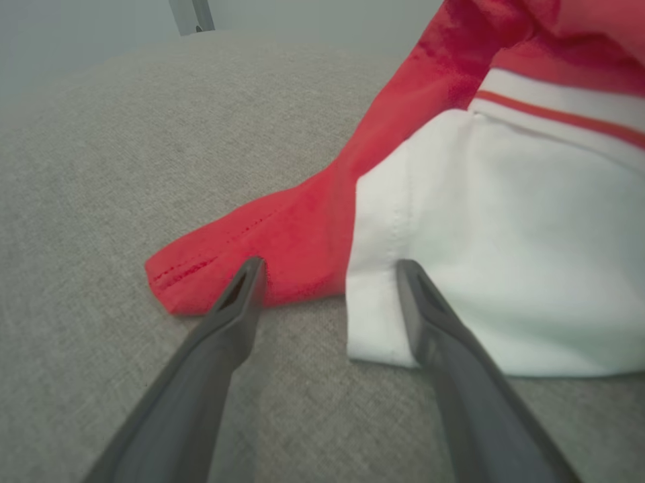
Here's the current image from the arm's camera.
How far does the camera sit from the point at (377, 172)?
Somewhere near 12.1 cm.
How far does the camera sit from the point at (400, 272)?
Somewhere near 10.6 cm.
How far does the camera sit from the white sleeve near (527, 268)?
Somewhere near 10.1 cm.
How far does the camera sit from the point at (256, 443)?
Somewhere near 9.5 cm.
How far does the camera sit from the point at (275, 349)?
Somewhere near 11.4 cm.
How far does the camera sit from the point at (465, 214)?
Somewhere near 11.2 cm.
